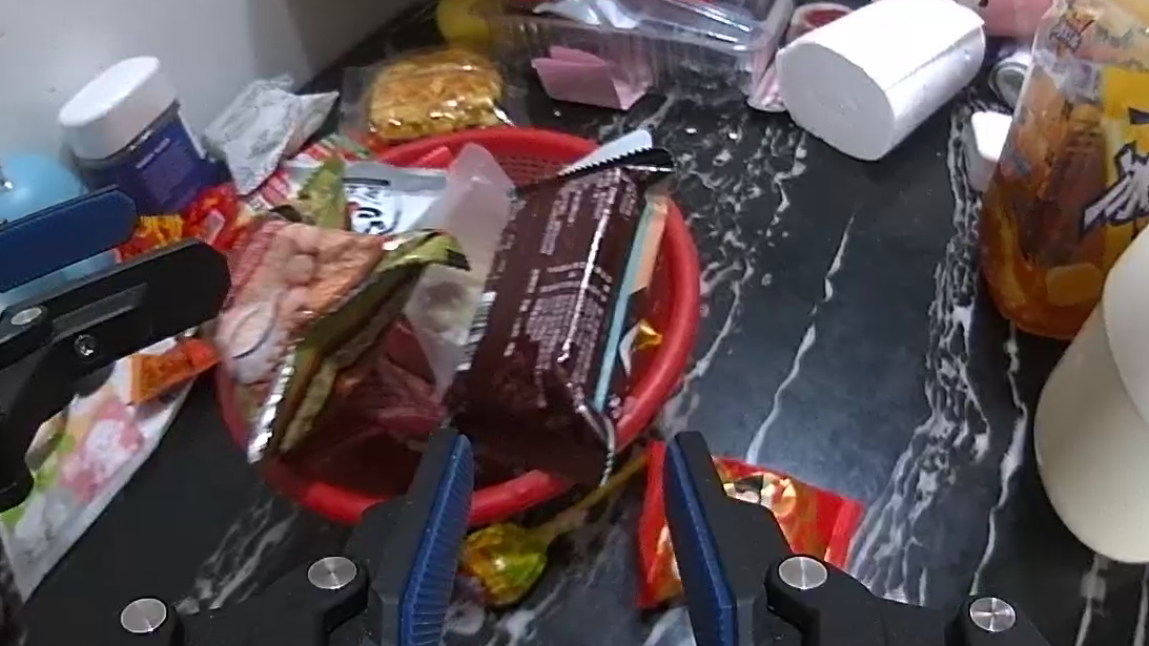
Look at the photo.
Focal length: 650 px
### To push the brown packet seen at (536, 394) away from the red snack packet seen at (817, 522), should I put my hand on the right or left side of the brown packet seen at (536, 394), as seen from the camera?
Right

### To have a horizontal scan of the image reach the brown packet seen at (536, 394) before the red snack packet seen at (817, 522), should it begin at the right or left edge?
Left

